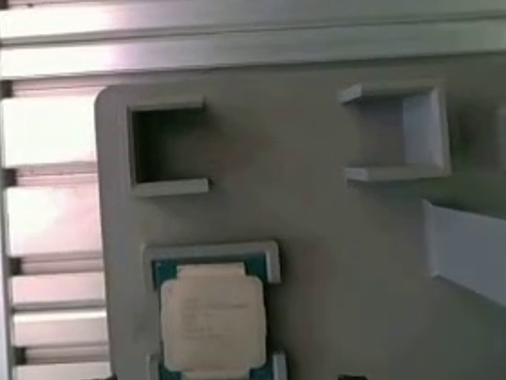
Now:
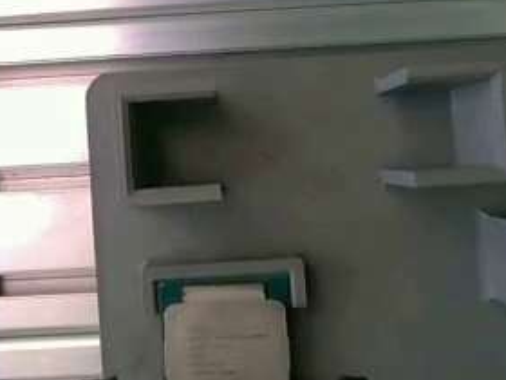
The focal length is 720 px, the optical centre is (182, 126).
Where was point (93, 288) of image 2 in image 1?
[100, 268]
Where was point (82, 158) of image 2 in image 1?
[90, 157]
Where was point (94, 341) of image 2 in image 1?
[101, 313]
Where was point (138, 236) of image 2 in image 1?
[139, 223]
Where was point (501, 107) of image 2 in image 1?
[439, 116]
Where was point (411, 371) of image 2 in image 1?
[369, 338]
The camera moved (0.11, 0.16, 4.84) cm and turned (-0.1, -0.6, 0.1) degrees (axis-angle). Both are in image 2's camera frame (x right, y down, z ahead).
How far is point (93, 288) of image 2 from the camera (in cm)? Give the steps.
Match in image 1: (100, 268)
Lens distortion: small
Corrected for the turn = (100, 268) rotated by (0.1, 0.6, -0.1) degrees = (108, 267)
Shift in y = 267 - 288 = -21 px
Pixels from centre = 267 - 126 = 141 px
Depth = (focal length * move down - pixels from centre * move ahead) / shift = (720 * 0.16 - 141 * 4.84) / (-21) = (115.2 - 682.44) / (-21) = -567.24 / (-21) = 27.0 cm
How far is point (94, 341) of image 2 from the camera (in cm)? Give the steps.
Match in image 1: (101, 313)
Lens distortion: small
Corrected for the turn = (101, 313) rotated by (0.1, 0.6, -0.1) degrees = (109, 312)
Shift in y = 312 - 341 = -29 px
Pixels from centre = 312 - 126 = 186 px
Depth = (focal length * move down - pixels from centre * move ahead) / shift = (720 * 0.16 - 186 * 4.84) / (-29) = (115.2 - 900.24) / (-29) = -785.04 / (-29) = 27.1 cm
